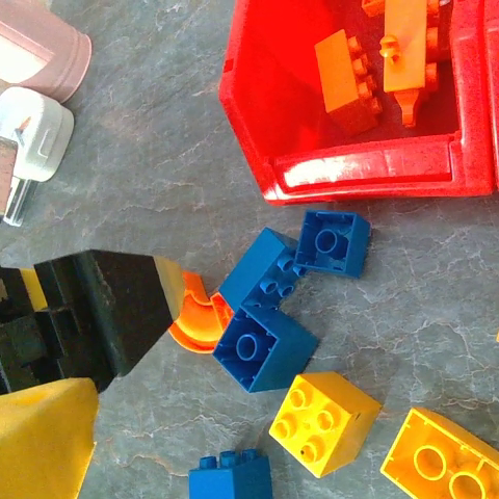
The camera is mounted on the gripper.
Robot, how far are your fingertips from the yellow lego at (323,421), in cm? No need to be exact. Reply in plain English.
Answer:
The Euclidean distance from the gripper fingertips to the yellow lego at (323,421) is 9 cm.
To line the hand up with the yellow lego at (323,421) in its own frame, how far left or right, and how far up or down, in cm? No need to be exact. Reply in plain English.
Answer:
In the gripper's own frame, pointing the fingers straight at the yellow lego at (323,421) calls for a shift of 1 cm to the right and 7 cm down.
